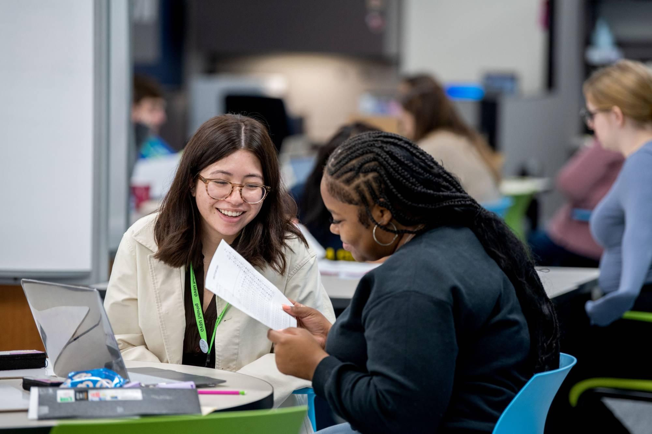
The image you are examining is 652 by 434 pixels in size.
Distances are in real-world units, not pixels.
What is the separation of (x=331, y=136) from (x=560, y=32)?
7.66 m

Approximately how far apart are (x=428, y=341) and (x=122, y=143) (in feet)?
8.47

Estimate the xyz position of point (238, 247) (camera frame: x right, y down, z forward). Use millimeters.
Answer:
(-208, 74, 3574)

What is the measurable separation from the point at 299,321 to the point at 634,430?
3.05 metres

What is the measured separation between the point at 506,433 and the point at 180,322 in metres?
1.13

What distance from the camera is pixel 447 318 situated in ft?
7.81

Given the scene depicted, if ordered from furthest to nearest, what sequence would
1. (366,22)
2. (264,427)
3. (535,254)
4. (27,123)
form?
(366,22) > (27,123) > (535,254) > (264,427)

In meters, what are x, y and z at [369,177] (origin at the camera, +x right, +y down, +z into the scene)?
(0.08, -0.07, 2.64)

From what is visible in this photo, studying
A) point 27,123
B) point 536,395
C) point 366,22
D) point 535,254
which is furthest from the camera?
point 366,22

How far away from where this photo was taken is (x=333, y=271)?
17.7 feet

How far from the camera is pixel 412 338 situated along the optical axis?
2352 millimetres

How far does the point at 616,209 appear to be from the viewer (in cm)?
486

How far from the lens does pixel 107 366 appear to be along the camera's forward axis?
2719 millimetres

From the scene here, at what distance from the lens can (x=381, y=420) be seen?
2.41 metres

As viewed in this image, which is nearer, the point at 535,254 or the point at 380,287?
the point at 380,287

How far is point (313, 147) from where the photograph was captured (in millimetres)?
13055

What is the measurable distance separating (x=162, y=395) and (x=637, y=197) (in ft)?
8.20

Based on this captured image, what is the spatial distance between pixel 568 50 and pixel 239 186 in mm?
10086

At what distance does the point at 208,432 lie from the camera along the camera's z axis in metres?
2.21

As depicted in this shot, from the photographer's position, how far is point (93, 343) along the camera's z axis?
8.75ft

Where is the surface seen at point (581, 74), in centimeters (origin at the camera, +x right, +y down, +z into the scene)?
(228, -127, 1336)

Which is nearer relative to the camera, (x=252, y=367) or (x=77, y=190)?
(x=252, y=367)

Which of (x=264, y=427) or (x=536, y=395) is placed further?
(x=536, y=395)
